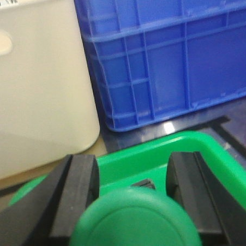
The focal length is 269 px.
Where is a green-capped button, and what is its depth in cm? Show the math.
Pixel: (134, 220)
Edge pixels: (82, 216), (188, 216)
Span in pixels = 188 - 82 = 106 px
Actual span ≈ 3.0 cm
Distance = focal length · actual span / span in pixels = 269 · 3.0 / 106 = 7.6 cm
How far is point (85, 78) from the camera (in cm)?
37.3
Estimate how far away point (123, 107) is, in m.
0.426
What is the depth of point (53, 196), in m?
0.084
